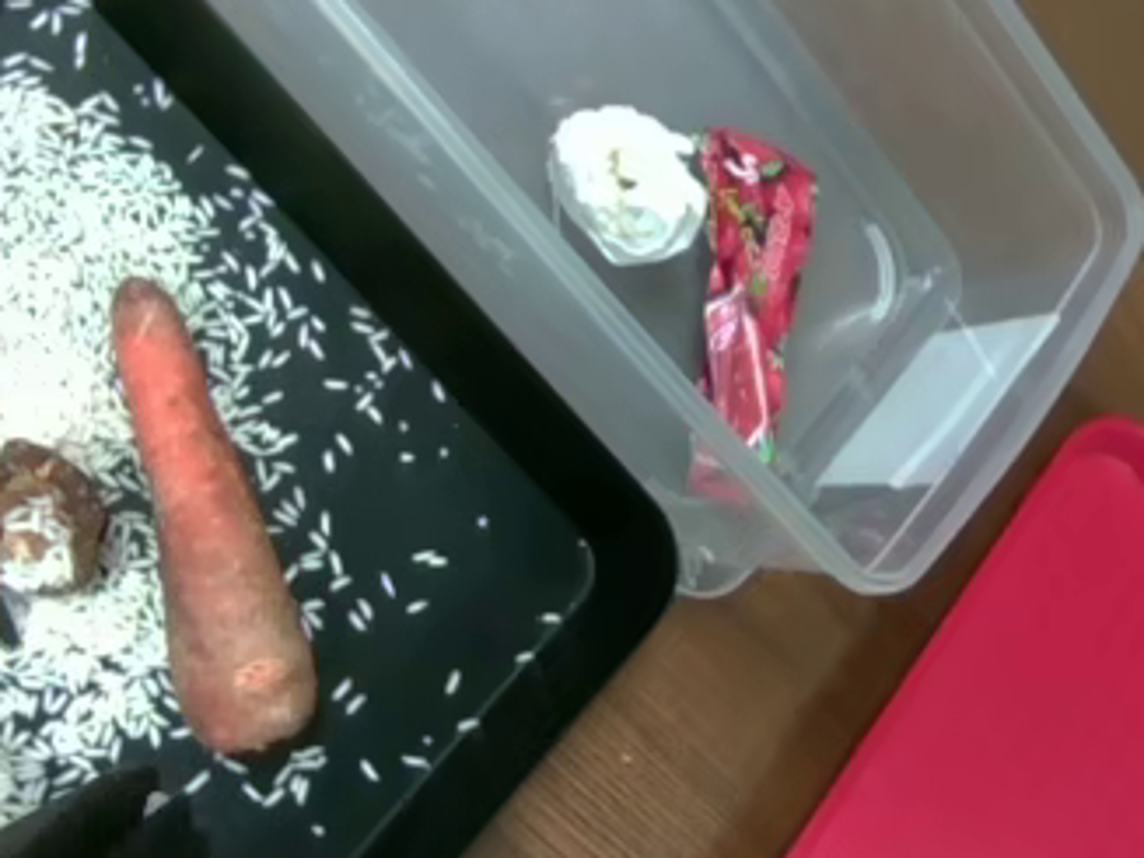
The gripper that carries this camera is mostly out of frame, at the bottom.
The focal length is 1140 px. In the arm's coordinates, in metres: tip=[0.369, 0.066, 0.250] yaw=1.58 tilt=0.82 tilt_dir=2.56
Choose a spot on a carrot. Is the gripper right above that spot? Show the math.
Carrot: at (243, 677)
Spot straight below the gripper: (272, 702)
Gap right in the image ≈ -0.008 m
Gap up in the image ≈ 0.006 m
Image right, in the arm's axes = (cos(yaw), sin(yaw)) = (cos(1.58), sin(1.58)) = (-0.009, 1.000)
Image up, in the arm's axes = (-sin(yaw), cos(yaw)) = (-1.000, -0.009)
Move = gap right × image right + gap up × image up = -0.008 × (-0.009, 1.000) + 0.006 × (-1.000, -0.009) = (-0.006, -0.008) m
Goal = tip + move = (0.369, 0.066) + (-0.006, -0.008) = (0.363, 0.058) m
Length of the move = √((-0.006)² + (-0.008)²) = 0.010 m
Lined up (within 0.02 m)? 0.010 < 0.02, so yes
